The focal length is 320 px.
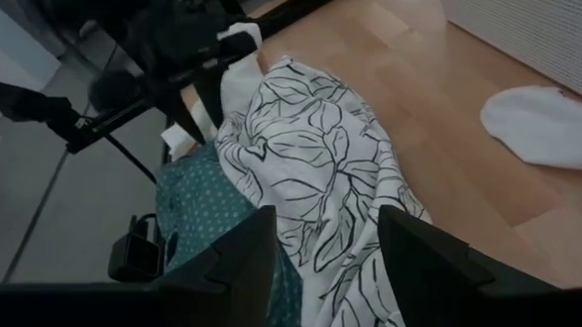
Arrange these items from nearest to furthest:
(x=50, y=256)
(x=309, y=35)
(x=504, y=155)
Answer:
1. (x=504, y=155)
2. (x=309, y=35)
3. (x=50, y=256)

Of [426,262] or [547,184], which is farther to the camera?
[547,184]

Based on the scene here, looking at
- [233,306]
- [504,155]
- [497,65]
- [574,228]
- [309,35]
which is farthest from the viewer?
[309,35]

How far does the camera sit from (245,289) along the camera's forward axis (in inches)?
2.74

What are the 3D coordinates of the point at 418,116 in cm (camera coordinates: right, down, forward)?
(14.2, -5.2, 35.5)

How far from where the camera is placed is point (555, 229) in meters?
0.230

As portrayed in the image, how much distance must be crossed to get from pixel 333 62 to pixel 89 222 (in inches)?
75.93

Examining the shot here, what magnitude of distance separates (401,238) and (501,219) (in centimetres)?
21.5

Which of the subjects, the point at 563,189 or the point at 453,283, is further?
the point at 563,189

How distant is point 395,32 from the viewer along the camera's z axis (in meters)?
0.481

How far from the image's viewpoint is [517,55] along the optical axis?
1.088 feet

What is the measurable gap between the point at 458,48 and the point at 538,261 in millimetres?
278

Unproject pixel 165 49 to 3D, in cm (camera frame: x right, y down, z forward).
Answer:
(-12.4, -11.3, 31.9)

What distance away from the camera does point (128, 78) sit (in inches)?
12.05

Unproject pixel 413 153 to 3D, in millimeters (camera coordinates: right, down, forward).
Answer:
(126, -11, 327)

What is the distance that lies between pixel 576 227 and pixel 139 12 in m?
0.411

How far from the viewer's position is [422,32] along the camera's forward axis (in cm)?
45.0

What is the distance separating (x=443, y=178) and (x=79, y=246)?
2028 millimetres

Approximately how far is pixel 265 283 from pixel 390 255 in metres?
0.037

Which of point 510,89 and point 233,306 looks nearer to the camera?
point 233,306

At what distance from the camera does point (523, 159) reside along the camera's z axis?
27.0 centimetres

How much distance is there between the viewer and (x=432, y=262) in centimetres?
7.1

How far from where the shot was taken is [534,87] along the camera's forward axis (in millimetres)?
297
